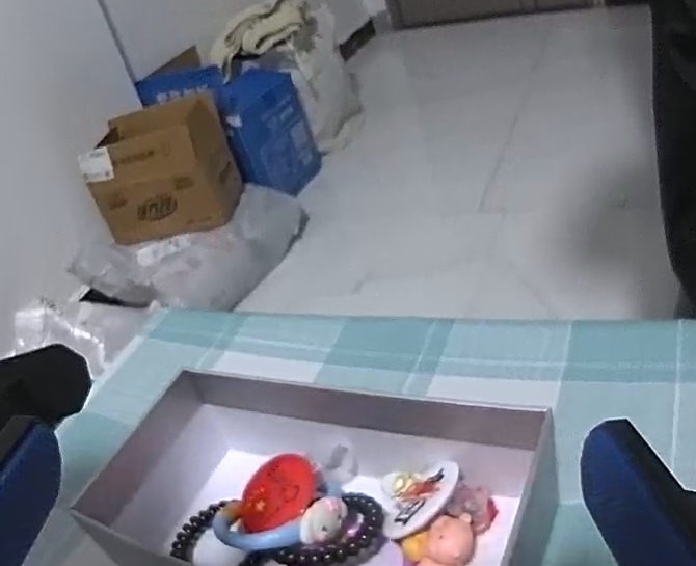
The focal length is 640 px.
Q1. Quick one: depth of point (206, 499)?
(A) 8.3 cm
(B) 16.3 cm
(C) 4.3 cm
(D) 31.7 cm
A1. (D) 31.7 cm

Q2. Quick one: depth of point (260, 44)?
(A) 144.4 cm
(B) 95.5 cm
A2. (A) 144.4 cm

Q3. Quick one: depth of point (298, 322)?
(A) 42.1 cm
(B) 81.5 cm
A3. (A) 42.1 cm

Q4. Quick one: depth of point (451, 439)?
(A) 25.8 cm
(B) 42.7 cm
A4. (A) 25.8 cm

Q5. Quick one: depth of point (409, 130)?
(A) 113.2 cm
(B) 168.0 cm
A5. (B) 168.0 cm

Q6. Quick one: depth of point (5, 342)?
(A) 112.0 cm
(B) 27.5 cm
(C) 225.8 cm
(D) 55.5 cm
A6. (A) 112.0 cm

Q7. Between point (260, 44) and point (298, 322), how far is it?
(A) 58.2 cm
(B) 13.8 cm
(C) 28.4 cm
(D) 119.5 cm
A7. (D) 119.5 cm

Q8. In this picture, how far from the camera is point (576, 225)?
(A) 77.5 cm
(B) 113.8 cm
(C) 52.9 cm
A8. (B) 113.8 cm

